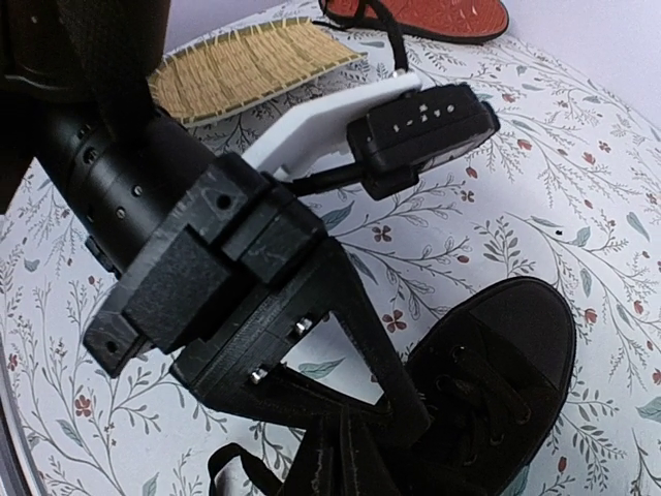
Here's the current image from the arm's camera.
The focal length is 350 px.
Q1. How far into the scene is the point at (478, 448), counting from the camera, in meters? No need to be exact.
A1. The point at (478, 448) sits about 0.13 meters away.

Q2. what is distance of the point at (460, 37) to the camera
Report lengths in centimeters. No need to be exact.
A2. About 37 centimeters from the camera.

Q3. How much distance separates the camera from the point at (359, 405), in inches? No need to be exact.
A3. It's roughly 5 inches from the lens.

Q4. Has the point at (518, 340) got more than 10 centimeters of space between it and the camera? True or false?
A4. True.

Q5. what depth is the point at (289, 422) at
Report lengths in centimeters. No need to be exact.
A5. Roughly 10 centimeters from the viewpoint.

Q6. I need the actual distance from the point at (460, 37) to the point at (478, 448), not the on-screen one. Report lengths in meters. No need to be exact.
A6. roughly 0.43 meters

